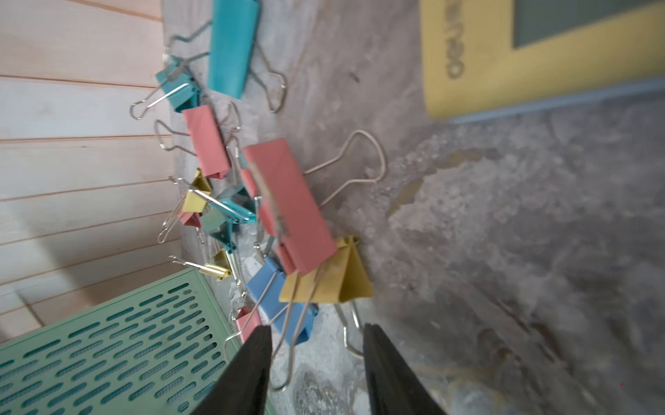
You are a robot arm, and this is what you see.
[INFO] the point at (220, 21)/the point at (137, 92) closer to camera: point at (220, 21)
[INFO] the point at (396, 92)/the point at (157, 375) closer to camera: point at (396, 92)
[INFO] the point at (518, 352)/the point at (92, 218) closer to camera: point at (518, 352)
